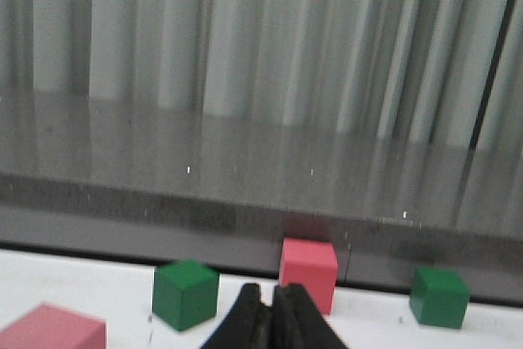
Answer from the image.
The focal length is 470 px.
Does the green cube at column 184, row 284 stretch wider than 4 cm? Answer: Yep
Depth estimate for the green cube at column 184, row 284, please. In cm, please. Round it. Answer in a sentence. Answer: From where the picture was taken, the green cube at column 184, row 284 is about 46 cm away.
